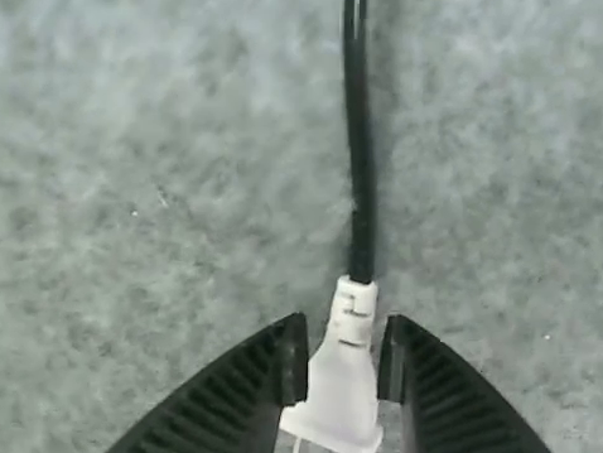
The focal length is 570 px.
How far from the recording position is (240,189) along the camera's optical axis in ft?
0.40

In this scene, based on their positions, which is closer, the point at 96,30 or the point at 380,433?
the point at 96,30

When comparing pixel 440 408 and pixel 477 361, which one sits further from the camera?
pixel 477 361

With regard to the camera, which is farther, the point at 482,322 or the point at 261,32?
the point at 482,322

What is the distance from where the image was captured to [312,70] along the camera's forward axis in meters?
0.11

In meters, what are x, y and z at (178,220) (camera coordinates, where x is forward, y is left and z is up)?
(0.126, 0.026, 0.001)

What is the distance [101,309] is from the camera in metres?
0.14

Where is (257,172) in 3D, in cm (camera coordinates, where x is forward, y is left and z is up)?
(12.1, 0.9, 1.1)

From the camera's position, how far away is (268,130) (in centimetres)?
11.8

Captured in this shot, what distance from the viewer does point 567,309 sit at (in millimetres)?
132

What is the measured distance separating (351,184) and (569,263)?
5.5 centimetres

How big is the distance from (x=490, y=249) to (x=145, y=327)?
82 mm

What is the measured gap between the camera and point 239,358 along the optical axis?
11.0 centimetres

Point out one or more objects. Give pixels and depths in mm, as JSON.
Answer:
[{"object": "white two-prong plug", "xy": [339, 382], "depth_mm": 130}]

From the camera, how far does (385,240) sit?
0.13 metres

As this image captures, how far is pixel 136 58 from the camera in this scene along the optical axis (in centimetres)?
11.3

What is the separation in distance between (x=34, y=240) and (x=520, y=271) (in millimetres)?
108

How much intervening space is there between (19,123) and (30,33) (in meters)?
0.02
